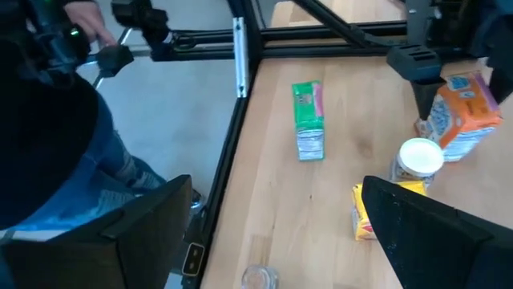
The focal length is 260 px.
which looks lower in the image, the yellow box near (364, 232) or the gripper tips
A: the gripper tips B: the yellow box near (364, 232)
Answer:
B
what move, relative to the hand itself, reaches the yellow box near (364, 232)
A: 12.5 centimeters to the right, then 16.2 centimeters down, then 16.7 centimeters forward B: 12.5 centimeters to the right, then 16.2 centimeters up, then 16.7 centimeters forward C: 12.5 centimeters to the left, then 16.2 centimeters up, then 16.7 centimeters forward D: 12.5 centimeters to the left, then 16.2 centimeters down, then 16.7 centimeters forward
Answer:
A
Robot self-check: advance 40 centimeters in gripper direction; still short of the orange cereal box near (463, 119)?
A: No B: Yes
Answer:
A
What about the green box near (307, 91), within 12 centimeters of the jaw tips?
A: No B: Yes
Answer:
A
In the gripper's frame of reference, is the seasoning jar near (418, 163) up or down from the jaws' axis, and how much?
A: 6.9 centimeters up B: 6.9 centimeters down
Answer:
B
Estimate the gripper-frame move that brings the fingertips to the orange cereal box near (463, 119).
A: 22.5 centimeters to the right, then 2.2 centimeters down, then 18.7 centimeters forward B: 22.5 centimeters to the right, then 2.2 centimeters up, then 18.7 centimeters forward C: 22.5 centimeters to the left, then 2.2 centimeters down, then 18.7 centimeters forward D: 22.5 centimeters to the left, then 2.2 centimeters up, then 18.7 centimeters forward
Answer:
A
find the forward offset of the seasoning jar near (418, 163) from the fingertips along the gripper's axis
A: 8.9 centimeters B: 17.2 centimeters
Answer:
B
